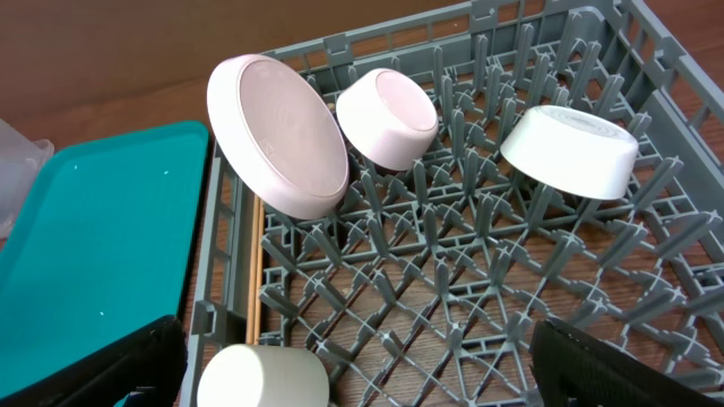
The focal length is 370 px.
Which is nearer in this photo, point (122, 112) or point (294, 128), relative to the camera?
point (294, 128)

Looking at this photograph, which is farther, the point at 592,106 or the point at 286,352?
the point at 592,106

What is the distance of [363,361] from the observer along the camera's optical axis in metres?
0.361

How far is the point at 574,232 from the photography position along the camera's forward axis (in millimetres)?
371

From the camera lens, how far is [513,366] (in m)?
0.330

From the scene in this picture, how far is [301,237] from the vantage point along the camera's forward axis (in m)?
0.445

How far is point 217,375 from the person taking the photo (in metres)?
0.260

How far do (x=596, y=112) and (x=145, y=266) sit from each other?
0.574 m

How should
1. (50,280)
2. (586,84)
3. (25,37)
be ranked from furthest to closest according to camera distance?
(25,37) > (50,280) > (586,84)

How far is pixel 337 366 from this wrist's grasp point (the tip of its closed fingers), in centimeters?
29.1

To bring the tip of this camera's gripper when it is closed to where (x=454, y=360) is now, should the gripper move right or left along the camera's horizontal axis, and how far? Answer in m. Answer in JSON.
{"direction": "right", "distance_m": 0.089}

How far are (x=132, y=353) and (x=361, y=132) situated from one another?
324mm

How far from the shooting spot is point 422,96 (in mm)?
413

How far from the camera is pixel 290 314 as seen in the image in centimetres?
37.7

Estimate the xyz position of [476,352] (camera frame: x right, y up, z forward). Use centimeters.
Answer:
(10.8, -13.8, 33.6)

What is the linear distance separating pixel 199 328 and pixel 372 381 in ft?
0.537

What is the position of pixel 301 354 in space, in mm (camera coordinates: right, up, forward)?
(-49, -132, 316)

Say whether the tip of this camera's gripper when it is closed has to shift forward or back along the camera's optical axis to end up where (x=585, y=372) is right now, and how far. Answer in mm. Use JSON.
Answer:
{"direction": "back", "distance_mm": 21}

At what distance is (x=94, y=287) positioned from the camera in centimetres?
47.3

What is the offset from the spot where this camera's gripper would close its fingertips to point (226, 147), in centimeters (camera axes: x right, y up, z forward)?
(-10.9, 8.0, 20.9)

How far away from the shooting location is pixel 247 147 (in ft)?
1.000

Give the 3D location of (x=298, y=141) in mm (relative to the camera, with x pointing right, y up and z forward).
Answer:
(-60, 60, 366)

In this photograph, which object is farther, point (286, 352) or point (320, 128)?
point (320, 128)

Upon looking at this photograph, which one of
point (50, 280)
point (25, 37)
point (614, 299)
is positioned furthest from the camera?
point (25, 37)

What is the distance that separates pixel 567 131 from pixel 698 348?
0.657ft

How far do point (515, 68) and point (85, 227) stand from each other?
25.14 inches

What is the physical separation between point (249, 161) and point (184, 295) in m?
0.235
